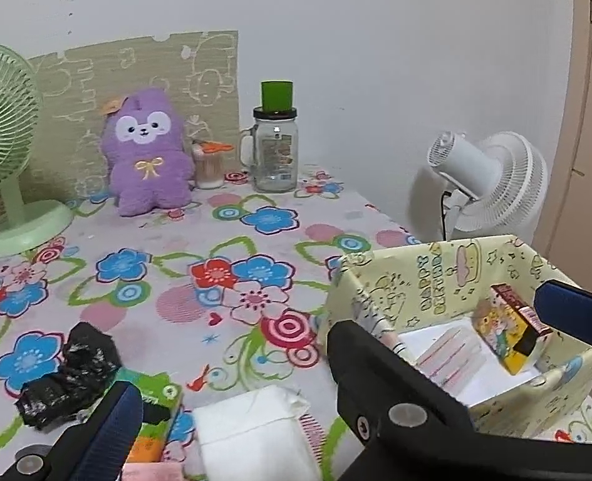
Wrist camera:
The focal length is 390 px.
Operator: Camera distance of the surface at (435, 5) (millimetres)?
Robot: Around 758 mm
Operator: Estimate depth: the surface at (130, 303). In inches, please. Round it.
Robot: Around 15 in
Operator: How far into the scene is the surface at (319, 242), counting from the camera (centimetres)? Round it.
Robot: Around 52 cm
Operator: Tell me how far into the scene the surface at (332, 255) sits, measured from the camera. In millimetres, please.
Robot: Around 488 mm
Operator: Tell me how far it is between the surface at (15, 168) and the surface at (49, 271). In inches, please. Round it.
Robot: Around 6 in
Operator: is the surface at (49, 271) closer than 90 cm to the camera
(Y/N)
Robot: Y
